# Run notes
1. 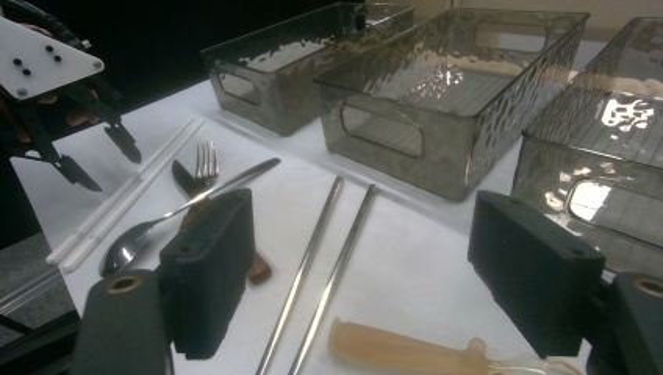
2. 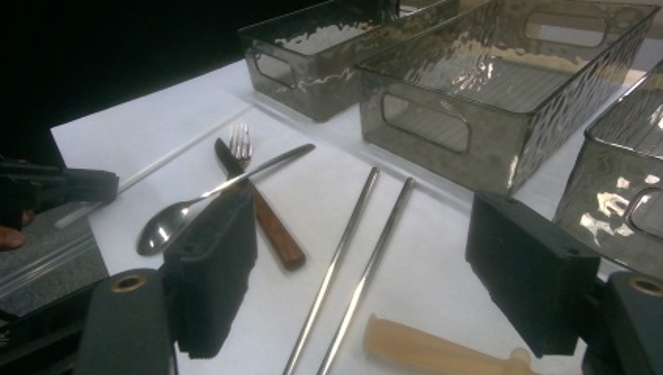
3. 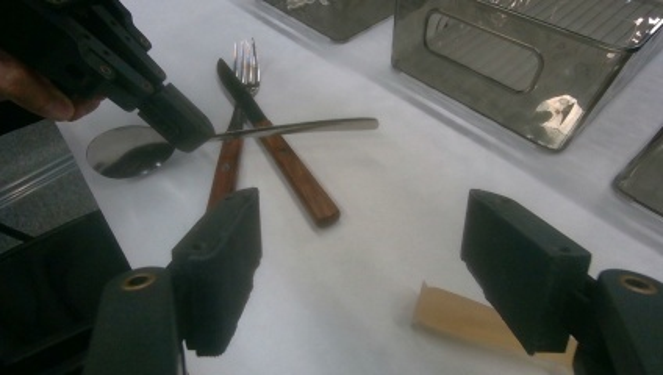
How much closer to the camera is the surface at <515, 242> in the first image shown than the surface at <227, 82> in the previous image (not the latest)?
420 mm

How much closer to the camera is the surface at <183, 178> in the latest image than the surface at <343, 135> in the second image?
123 mm

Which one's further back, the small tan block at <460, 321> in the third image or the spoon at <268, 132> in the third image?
the spoon

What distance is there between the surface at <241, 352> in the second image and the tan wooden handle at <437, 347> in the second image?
108 mm

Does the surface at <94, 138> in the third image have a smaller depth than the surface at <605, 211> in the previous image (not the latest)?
nope

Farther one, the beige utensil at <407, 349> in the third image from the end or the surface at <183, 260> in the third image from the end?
the beige utensil at <407, 349> in the third image from the end

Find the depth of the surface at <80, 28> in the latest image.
167 mm

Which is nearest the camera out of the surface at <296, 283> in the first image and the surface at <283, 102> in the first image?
the surface at <296, 283> in the first image

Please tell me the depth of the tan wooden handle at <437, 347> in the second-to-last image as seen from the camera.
170 mm

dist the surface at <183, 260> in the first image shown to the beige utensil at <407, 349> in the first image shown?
146 mm

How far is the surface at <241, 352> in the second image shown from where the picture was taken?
194 mm

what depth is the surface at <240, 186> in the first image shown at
327 mm

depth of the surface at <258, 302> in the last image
179 mm

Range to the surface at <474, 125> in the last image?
246 mm

